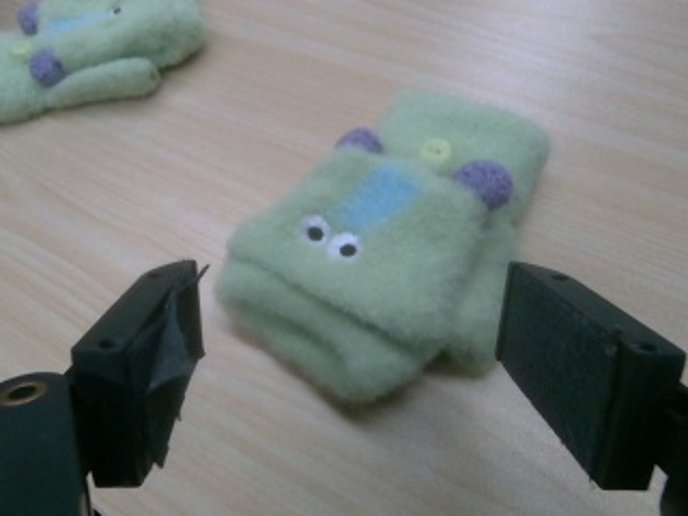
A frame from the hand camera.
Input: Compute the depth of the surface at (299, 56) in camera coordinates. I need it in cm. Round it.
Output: 22 cm.
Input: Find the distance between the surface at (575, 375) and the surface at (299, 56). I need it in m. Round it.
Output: 0.19 m.
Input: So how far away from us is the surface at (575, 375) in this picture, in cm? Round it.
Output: 8 cm.
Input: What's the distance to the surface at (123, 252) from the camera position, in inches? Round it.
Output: 6 in.
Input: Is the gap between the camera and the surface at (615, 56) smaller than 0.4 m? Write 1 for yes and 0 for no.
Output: 1
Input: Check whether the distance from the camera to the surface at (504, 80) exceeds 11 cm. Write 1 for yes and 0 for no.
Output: 1
